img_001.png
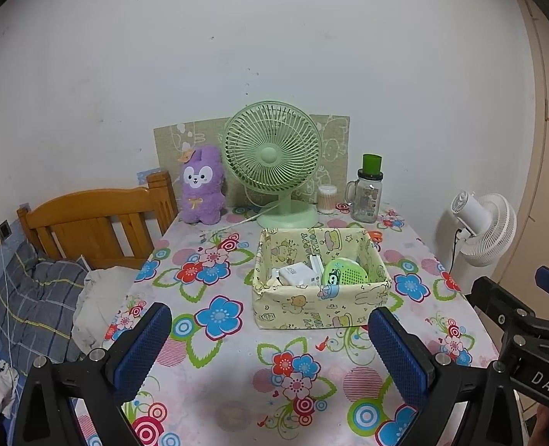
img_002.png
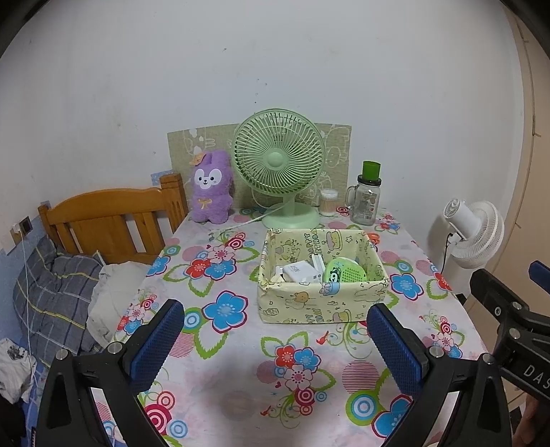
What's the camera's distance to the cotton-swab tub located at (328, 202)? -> The depth of the cotton-swab tub located at (328, 202) is 0.673 meters.
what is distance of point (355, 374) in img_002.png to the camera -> The range from the camera to point (355, 374) in img_002.png is 0.250 meters.
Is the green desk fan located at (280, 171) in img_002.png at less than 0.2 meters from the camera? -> no
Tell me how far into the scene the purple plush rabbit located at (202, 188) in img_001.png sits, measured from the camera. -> The purple plush rabbit located at (202, 188) in img_001.png sits 0.632 meters from the camera.
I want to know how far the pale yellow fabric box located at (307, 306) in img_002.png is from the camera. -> In camera coordinates, the pale yellow fabric box located at (307, 306) in img_002.png has a depth of 0.310 meters.
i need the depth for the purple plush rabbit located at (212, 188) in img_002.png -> From the lens, the purple plush rabbit located at (212, 188) in img_002.png is about 0.628 meters away.
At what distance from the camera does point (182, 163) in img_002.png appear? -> From the lens, point (182, 163) in img_002.png is about 0.686 meters away.
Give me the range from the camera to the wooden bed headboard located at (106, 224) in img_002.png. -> The camera is separated from the wooden bed headboard located at (106, 224) in img_002.png by 0.742 meters.
